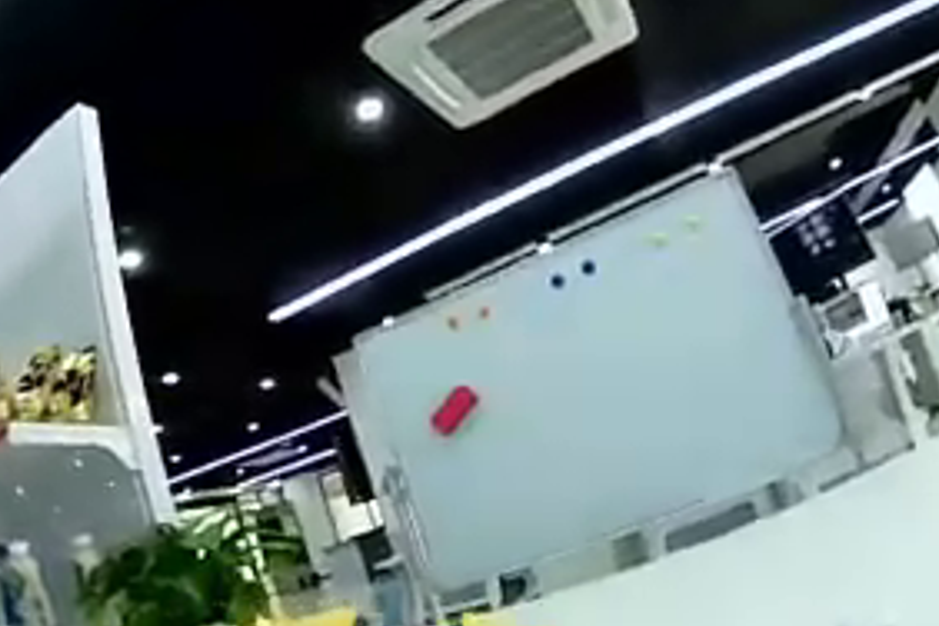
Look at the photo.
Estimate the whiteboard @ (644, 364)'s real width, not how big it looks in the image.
0.58 m

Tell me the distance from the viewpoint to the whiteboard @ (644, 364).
1.30 m

